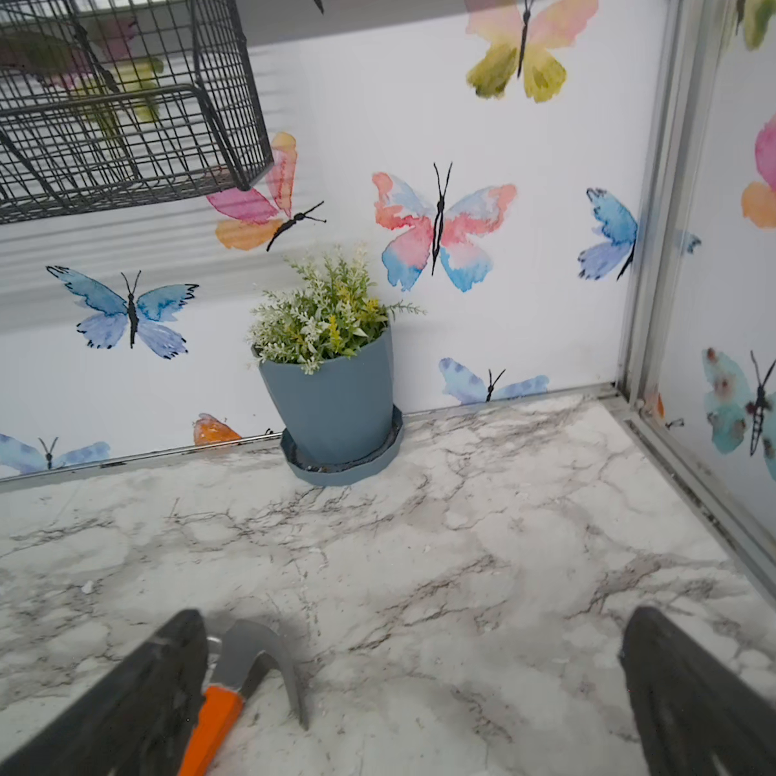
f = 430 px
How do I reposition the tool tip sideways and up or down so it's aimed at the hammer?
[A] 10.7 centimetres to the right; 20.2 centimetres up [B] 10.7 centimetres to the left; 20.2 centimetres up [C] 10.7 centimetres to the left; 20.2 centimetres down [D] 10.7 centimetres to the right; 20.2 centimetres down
C
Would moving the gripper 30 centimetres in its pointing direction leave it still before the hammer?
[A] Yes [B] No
B
